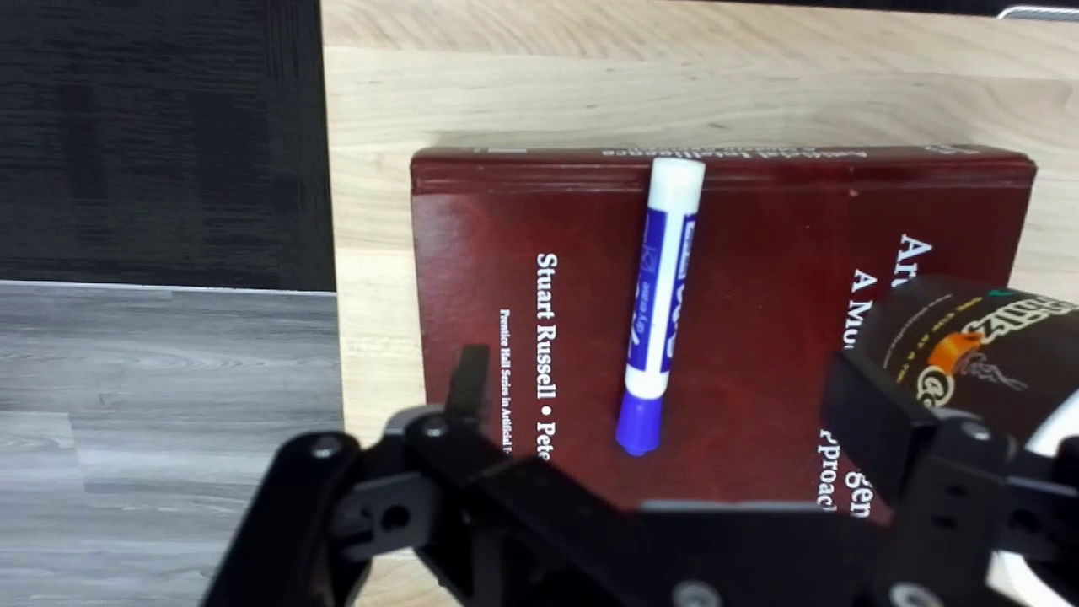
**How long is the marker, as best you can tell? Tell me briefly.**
About 4.7 inches, I think.

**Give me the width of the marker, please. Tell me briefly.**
0.7 inches, roughly.

